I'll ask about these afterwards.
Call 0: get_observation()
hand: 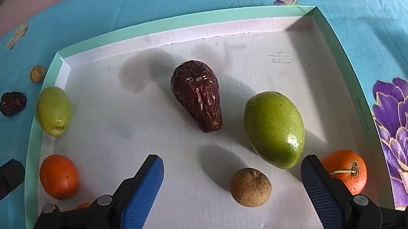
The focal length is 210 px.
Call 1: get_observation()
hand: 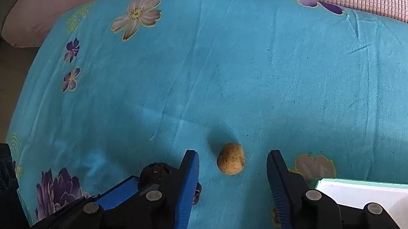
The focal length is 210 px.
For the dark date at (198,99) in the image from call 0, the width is 3.0 cm.
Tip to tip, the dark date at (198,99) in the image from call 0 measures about 5.0 cm.
